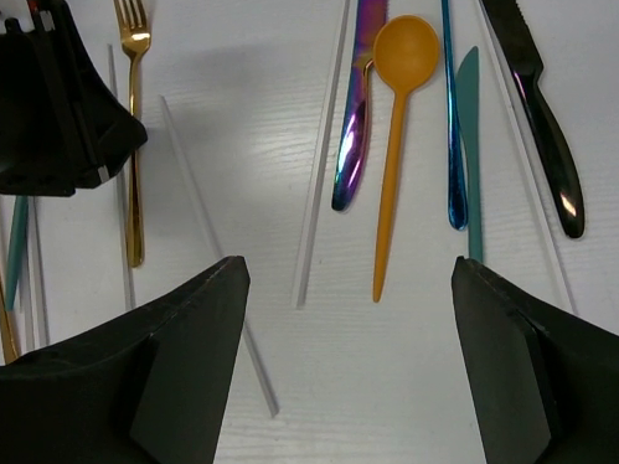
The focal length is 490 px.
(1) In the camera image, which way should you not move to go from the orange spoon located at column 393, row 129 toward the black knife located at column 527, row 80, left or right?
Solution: left
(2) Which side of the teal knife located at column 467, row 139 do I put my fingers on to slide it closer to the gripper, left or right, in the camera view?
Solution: right
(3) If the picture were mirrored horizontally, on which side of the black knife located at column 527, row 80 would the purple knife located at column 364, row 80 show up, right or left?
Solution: right
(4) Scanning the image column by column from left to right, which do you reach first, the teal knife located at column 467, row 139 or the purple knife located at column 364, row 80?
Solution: the purple knife
